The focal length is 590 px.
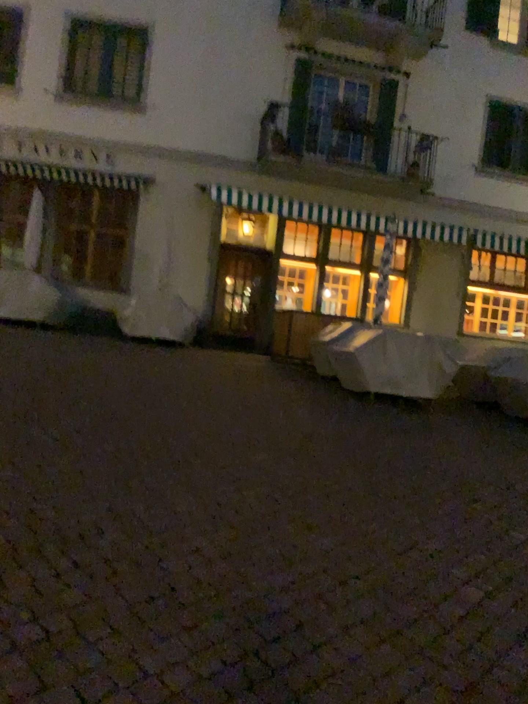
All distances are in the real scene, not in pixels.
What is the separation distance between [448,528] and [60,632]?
7.25 feet

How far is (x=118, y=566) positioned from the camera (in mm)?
2410

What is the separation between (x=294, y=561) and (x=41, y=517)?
1201mm

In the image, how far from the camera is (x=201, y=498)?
324cm

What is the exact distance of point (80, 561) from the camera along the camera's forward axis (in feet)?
7.91

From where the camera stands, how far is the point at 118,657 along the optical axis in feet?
5.97

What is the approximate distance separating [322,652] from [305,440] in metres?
2.87

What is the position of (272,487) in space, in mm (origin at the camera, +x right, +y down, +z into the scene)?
(57, 881, 3619)

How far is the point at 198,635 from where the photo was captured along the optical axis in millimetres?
2014

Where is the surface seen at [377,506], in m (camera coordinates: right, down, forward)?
(0.69, 0.98, 3.56)

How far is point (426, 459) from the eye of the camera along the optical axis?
189 inches

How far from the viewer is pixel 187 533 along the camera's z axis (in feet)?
9.16

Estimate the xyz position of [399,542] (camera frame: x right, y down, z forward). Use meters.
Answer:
(0.70, 1.02, 3.04)

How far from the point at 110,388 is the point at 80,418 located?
2.92ft

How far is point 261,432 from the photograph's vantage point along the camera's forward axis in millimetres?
4750

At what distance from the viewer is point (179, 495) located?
10.6 ft

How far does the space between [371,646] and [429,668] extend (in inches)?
8.0
